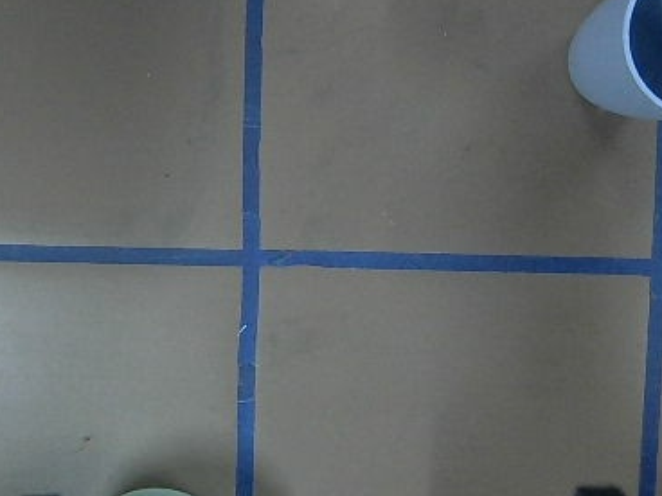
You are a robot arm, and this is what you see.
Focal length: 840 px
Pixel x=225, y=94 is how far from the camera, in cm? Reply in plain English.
It's roughly 47.7 cm from the lens.
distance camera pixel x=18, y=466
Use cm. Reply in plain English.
Approximately 48.9 cm.
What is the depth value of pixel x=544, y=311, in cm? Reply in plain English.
Roughly 50.7 cm from the viewpoint.
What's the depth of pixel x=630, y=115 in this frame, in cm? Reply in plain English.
Close to 45.5 cm.
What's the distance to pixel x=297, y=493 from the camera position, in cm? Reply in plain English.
About 50.6 cm from the camera.
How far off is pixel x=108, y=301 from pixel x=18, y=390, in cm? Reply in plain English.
They're about 7.6 cm apart.
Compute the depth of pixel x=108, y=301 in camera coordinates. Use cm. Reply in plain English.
Its depth is about 48.4 cm.
